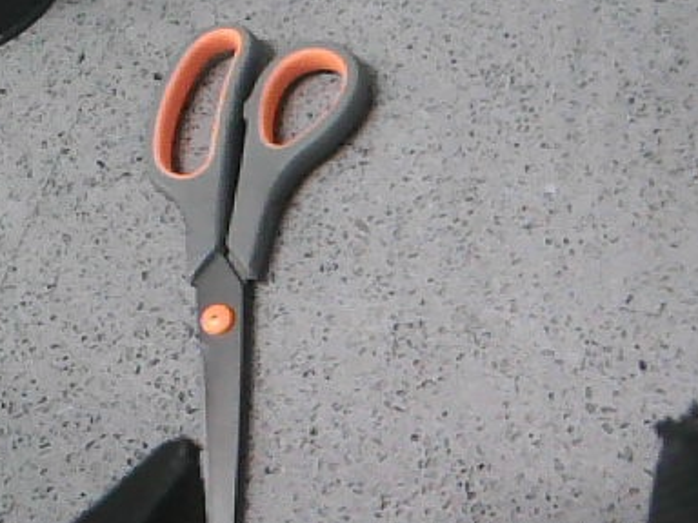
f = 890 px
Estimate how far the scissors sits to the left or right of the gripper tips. left 6.5 centimetres
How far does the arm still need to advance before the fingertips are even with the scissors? 18.6 centimetres
